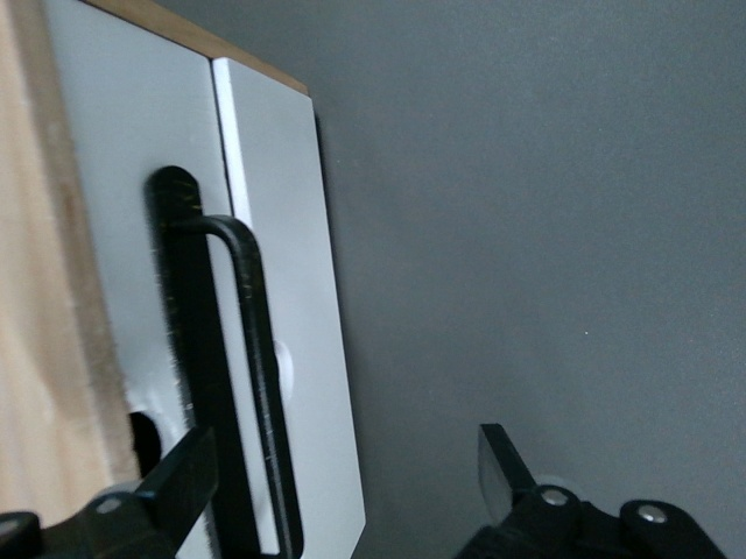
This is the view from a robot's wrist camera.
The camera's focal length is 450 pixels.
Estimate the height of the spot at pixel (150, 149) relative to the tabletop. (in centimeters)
16.5
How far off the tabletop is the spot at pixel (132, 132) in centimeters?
17.2
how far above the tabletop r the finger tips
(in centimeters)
17.5
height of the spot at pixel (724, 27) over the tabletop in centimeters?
0.0
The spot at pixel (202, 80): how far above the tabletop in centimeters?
12.5
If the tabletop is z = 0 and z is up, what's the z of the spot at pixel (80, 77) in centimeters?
19.1
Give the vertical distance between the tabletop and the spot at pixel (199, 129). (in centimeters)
13.3
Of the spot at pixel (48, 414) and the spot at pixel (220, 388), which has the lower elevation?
spot at pixel (220, 388)
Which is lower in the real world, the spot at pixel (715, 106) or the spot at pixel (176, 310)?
spot at pixel (715, 106)
